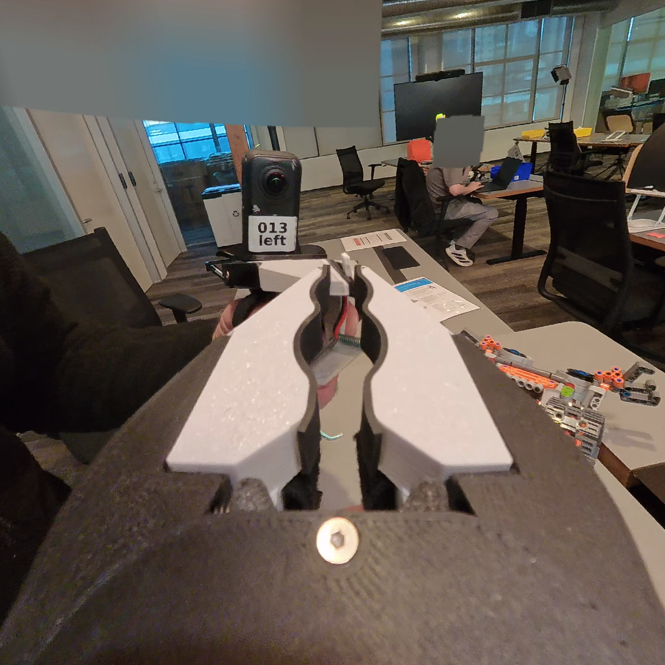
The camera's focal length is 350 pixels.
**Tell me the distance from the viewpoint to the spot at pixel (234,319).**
9.7 inches

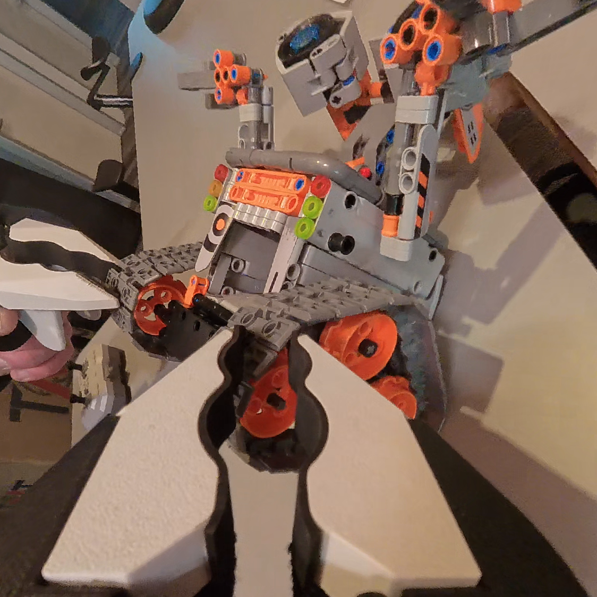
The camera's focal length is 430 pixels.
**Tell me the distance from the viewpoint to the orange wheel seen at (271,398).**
5.8 inches

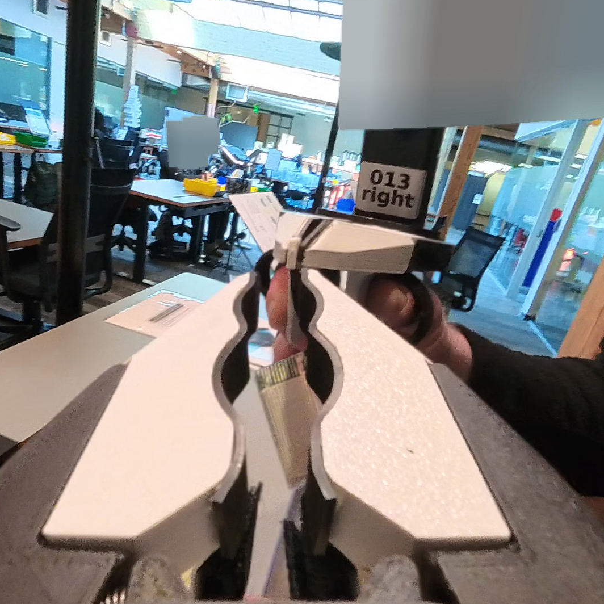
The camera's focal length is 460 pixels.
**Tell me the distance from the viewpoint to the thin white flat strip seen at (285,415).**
5.7 inches

